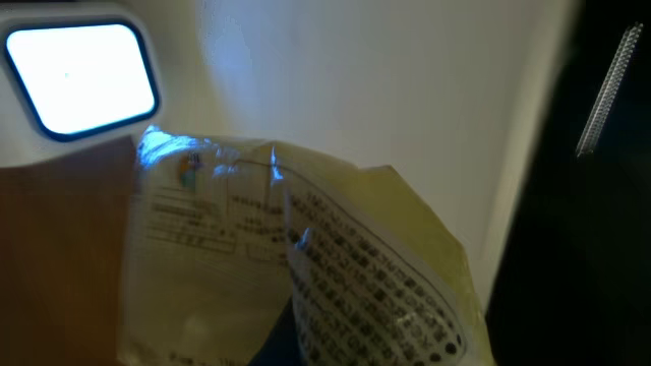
**Estimate the camera's range to the spot at (x=622, y=249). Answer in millimeters. No need to be exact.**
271

**camera distance: the spot at (x=489, y=81) less than the spot at (x=358, y=320)?**
nope

**Of the spot at (x=248, y=29) and the spot at (x=65, y=145), which is a longer way from the camera?**
spot at (x=248, y=29)

